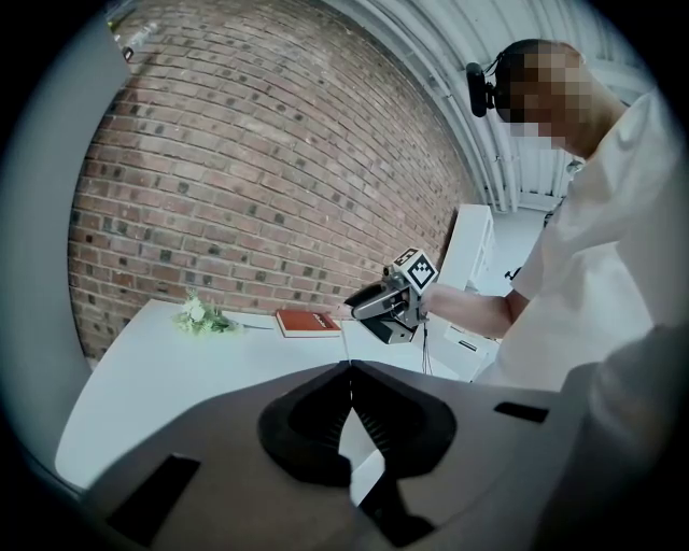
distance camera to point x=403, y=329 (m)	0.83
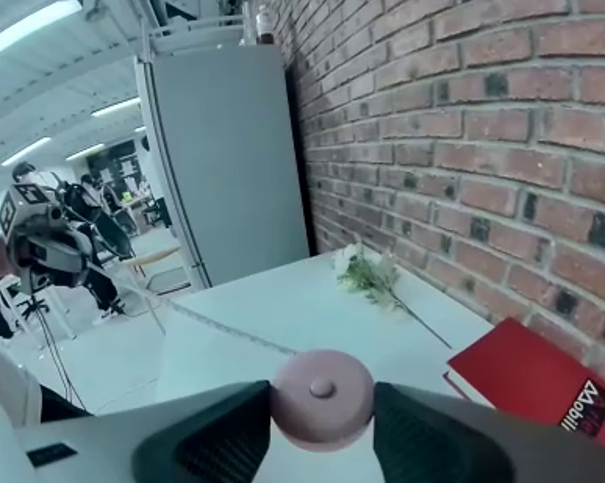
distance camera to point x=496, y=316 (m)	0.34
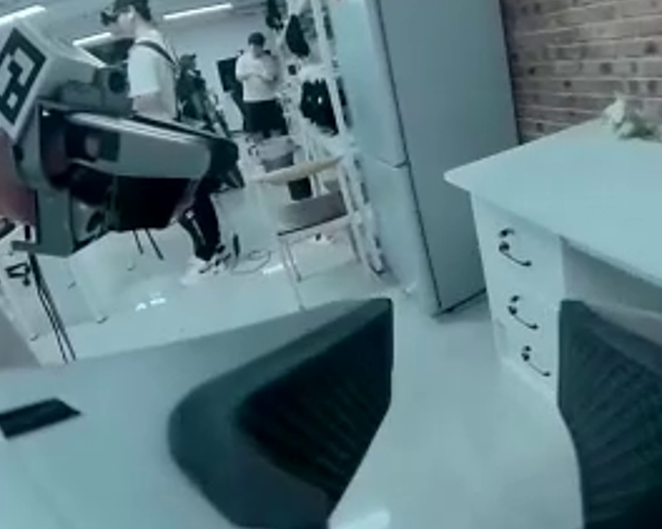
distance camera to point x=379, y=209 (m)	1.67
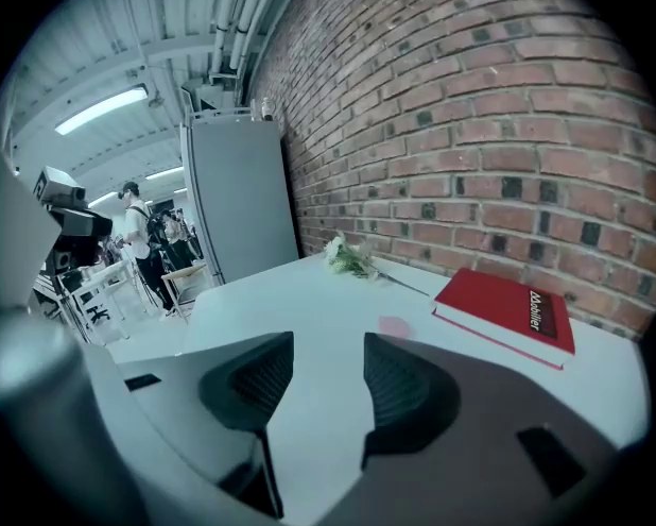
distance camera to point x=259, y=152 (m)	0.76
